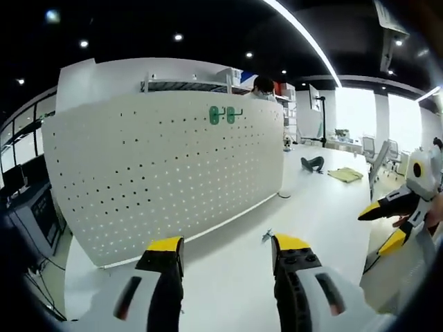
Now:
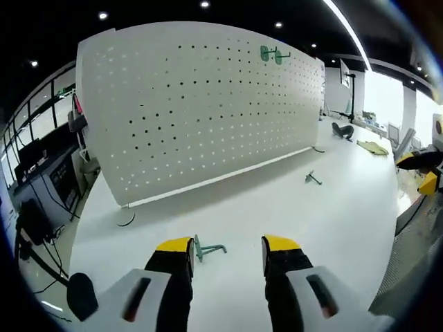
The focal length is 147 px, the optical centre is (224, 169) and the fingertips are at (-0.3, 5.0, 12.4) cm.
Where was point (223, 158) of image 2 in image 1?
[187, 216]
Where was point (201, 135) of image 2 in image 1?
[162, 199]
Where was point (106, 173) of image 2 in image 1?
[78, 239]
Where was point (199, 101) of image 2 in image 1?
[156, 168]
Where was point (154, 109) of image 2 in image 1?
[114, 179]
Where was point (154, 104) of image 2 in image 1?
[113, 175]
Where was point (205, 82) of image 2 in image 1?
[159, 151]
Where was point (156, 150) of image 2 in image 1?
[122, 215]
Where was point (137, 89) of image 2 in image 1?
[96, 161]
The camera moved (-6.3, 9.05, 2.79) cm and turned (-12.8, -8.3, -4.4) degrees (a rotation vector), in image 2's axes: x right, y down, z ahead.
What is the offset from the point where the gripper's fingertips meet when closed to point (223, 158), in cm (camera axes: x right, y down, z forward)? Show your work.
In image 1: (187, 216)
Lens distortion: too large to triangulate
Depth ≈ 34.4 cm
Right of the camera ≈ -0.4 cm
Down from the camera ≈ -2.5 cm
From the fingertips = (right, down, depth) - fingertips = (-0.4, -2.5, 34.4) - (-0.3, 5.0, 12.4) = (-0.1, -7.5, 22.0) cm
Between the fingers? no
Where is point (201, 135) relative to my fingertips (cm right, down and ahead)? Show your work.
In image 1: (162, 199)
Lens distortion: too large to triangulate
Depth ≈ 29.2 cm
Right of the camera ≈ -4.9 cm
Down from the camera ≈ -7.0 cm
From the fingertips = (right, down, depth) - fingertips = (-4.9, -7.0, 29.2) - (-0.3, 5.0, 12.4) = (-4.6, -12.0, 16.8) cm
Between the fingers? no
